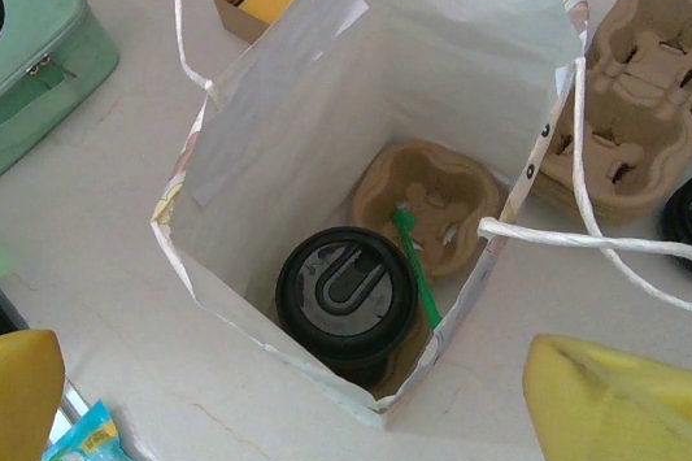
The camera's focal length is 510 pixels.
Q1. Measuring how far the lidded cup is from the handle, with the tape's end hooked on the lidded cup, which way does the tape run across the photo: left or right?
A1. right

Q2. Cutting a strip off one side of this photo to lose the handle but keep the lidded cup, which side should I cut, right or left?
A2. right

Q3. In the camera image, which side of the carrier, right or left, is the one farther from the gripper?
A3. right

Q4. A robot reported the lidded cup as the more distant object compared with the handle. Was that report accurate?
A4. yes

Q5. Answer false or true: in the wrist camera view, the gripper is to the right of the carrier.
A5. false

